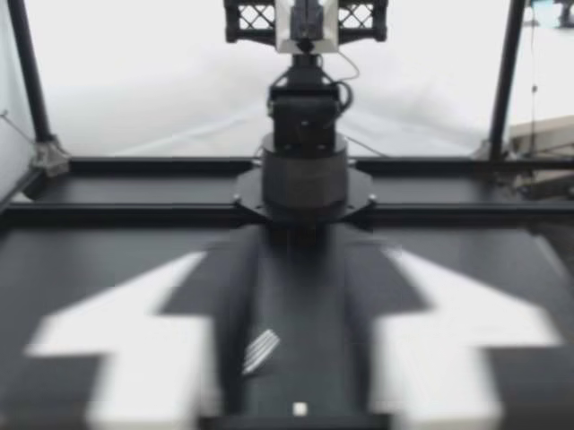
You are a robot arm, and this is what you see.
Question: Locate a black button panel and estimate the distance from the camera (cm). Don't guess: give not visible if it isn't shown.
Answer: not visible

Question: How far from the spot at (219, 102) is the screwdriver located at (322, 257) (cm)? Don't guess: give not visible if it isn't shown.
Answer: not visible

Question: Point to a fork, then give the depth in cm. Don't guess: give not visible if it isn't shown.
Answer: (261, 350), 55.9 centimetres

